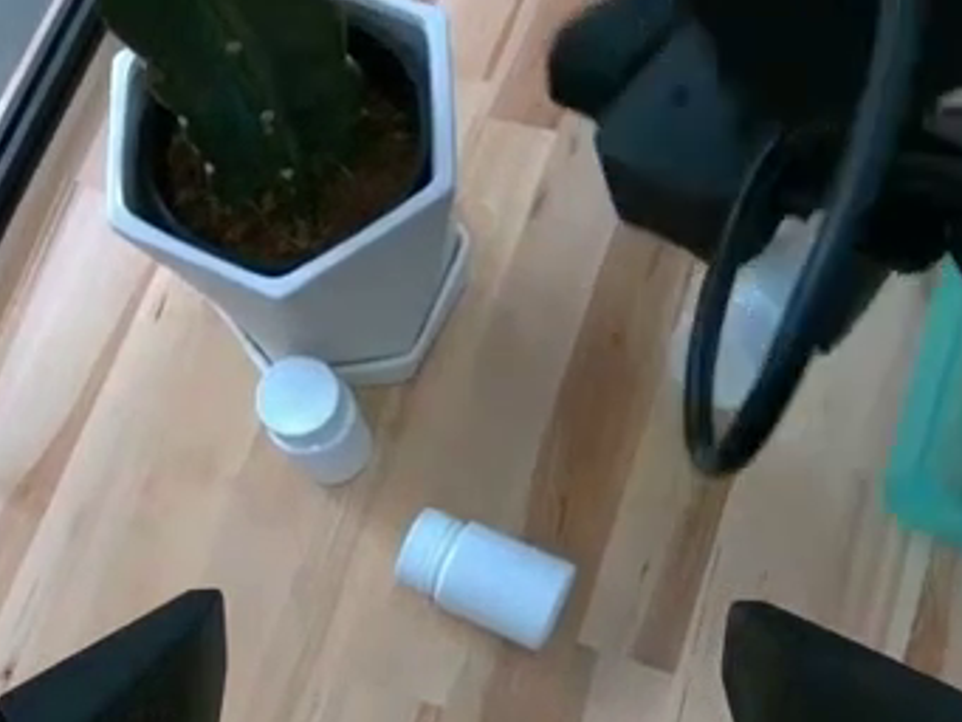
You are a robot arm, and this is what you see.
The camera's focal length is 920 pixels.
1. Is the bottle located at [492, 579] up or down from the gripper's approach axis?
down
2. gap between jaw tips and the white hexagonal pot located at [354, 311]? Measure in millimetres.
274
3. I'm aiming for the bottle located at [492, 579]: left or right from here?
right
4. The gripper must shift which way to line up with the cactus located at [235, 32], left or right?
left
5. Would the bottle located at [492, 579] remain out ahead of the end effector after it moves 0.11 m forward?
Yes
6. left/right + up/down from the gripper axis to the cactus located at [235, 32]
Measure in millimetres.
left by 61, up by 90
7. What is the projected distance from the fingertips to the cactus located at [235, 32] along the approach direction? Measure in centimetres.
19.7
